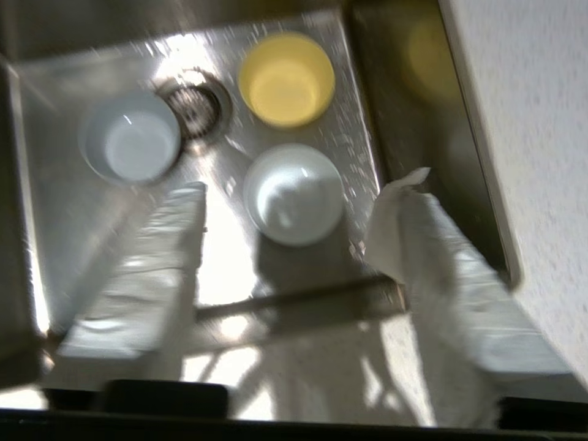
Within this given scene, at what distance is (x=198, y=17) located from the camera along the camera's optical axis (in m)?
0.53

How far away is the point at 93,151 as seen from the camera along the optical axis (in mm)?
511

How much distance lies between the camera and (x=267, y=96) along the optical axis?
0.54m

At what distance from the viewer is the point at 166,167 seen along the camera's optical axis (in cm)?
51.6

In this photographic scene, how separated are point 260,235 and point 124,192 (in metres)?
0.19

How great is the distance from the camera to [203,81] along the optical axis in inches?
21.23

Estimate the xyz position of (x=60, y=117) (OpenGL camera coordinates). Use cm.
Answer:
(-32.5, 14.4, -52.2)

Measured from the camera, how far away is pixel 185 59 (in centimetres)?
54.2

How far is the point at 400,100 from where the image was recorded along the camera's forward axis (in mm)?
462

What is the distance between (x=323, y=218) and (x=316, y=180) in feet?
0.17

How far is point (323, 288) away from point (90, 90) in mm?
419

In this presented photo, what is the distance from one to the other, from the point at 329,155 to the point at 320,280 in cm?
16.9

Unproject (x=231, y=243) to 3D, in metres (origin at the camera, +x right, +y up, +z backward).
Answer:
(-0.082, -0.030, -0.506)

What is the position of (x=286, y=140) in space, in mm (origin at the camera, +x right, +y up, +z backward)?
(-11, 109, -538)

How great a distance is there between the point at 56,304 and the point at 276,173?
0.33 m

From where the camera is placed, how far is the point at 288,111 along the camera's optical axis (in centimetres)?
53.6

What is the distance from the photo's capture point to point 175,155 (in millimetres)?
520

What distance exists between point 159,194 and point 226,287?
15.3 cm
